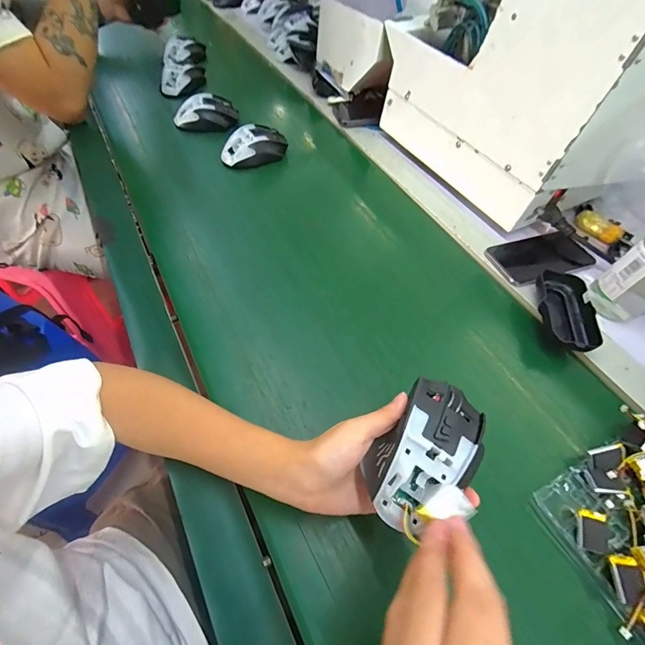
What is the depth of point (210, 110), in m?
0.639
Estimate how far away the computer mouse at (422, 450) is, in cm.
25.8
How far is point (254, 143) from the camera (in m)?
0.576
